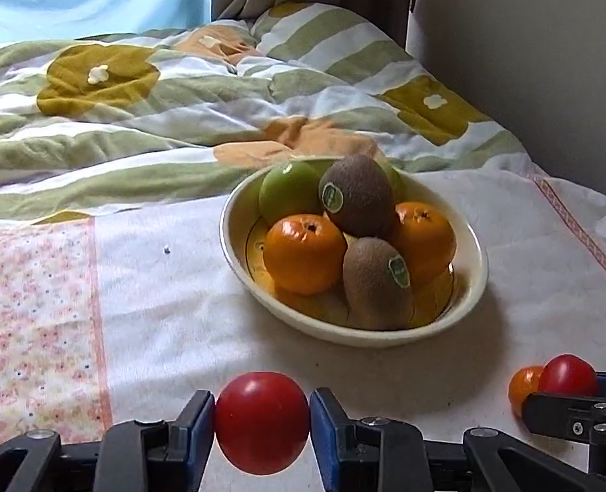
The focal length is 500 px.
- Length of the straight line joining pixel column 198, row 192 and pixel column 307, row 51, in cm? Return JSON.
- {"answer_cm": 61.1}
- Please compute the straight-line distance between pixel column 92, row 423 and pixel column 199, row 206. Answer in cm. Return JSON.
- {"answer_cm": 22.2}
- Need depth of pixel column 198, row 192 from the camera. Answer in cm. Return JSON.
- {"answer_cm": 71.8}
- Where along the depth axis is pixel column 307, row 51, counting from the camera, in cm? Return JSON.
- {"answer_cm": 115.2}
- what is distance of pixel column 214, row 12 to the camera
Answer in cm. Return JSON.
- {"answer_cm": 134.2}
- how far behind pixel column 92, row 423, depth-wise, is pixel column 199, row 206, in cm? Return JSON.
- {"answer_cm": 16.9}
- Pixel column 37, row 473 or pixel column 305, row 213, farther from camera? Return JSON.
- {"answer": "pixel column 305, row 213"}
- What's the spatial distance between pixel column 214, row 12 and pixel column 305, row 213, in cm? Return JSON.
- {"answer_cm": 120.5}
